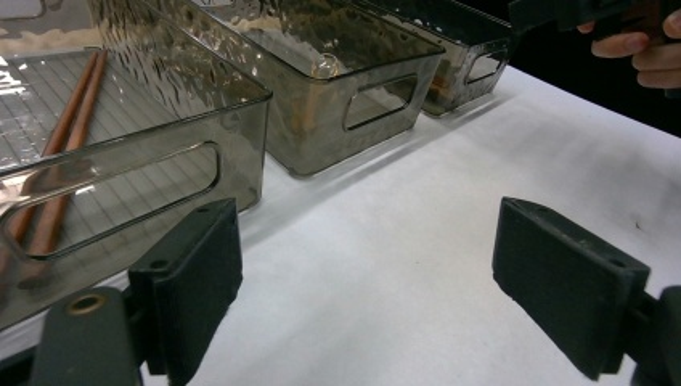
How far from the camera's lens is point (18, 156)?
0.214 meters

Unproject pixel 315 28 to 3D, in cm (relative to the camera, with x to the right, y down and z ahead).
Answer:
(-2.8, -18.3, 38.6)

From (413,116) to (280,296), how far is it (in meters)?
0.210

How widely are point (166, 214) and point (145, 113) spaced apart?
14.0 cm

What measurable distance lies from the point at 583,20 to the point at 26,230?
34.2 centimetres

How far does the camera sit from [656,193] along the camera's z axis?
0.336m

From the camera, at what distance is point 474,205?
268 millimetres

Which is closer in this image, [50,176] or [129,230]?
[50,176]

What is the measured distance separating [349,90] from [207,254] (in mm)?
170

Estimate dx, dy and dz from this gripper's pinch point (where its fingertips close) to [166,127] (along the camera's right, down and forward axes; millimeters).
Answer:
(-80, -34, 26)

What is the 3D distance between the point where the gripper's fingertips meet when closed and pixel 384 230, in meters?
0.118

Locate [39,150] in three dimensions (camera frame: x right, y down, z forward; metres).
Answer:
(-0.193, -0.028, 0.221)

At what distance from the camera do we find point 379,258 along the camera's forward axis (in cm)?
21.1

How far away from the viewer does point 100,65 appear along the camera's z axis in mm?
297

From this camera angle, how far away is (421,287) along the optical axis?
20.1 centimetres

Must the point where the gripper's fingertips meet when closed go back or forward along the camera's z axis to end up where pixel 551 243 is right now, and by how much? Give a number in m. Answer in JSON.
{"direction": "back", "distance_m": 0.037}

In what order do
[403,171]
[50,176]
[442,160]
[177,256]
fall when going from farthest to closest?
[442,160] → [403,171] → [50,176] → [177,256]

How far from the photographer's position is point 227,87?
203mm

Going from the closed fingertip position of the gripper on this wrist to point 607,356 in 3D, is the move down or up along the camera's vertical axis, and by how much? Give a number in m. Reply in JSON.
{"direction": "down", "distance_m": 0.024}

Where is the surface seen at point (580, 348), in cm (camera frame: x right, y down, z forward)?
(5.0, 3.2, 7.1)

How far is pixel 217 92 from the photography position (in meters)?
0.213

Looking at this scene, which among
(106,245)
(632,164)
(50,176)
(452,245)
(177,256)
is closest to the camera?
(177,256)

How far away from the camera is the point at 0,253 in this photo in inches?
4.78

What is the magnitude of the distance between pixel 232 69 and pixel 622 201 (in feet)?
1.139

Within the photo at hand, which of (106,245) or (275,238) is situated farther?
(275,238)

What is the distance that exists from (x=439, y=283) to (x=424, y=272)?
1.0 centimetres

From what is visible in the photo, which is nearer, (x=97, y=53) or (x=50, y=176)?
(x=50, y=176)
